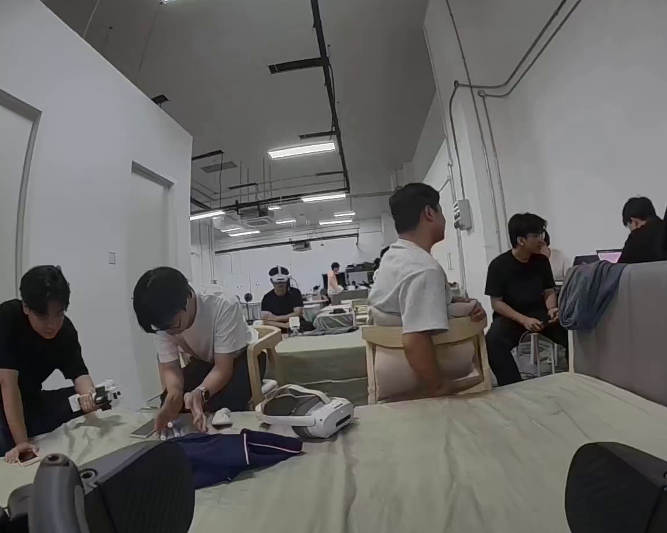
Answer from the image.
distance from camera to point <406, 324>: 1.1 m.
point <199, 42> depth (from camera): 4.5 m.
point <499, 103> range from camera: 3.6 m.
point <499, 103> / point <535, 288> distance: 3.0 m.
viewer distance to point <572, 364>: 1.0 m.
